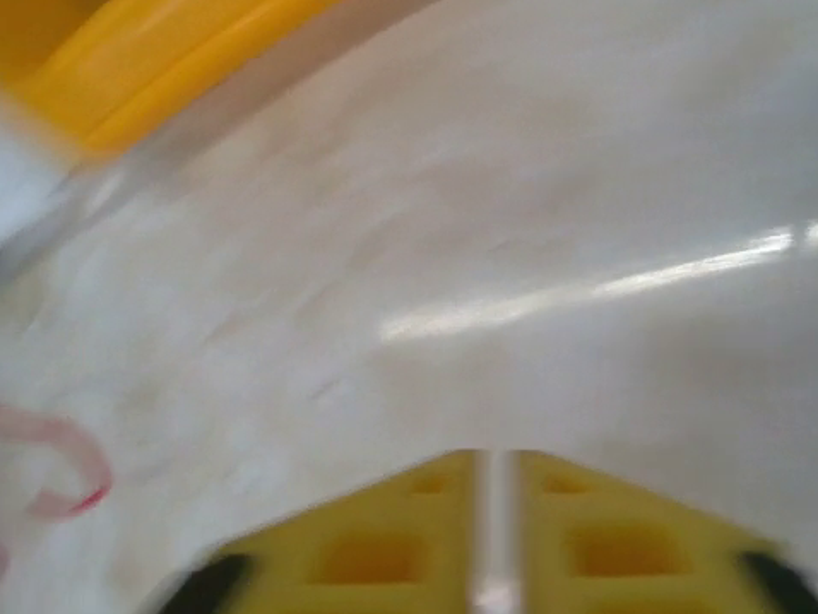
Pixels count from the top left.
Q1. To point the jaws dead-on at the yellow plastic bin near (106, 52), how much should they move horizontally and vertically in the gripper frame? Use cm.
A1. left by 9.3 / up by 4.1

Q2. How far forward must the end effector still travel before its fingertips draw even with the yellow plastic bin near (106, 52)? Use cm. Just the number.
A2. 9.5

